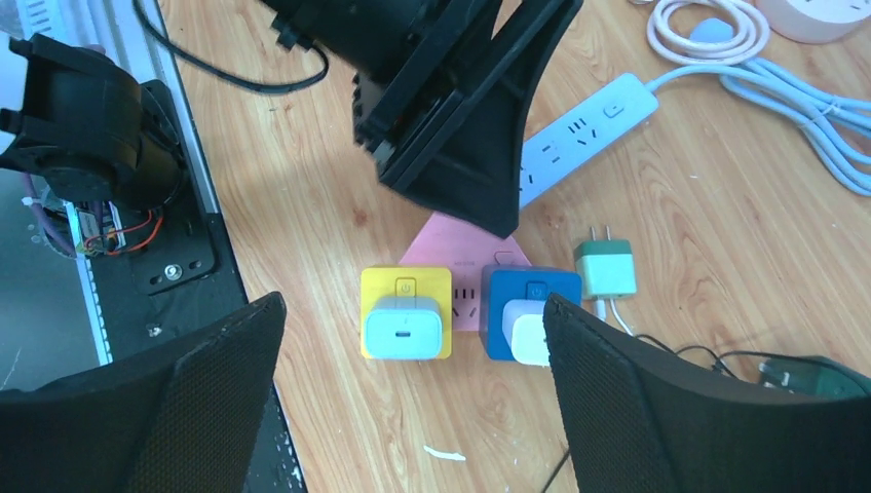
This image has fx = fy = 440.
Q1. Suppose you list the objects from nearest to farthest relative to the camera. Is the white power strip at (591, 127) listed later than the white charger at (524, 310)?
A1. yes

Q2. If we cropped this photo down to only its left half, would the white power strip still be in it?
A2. no

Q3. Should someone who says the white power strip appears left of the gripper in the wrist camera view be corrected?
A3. yes

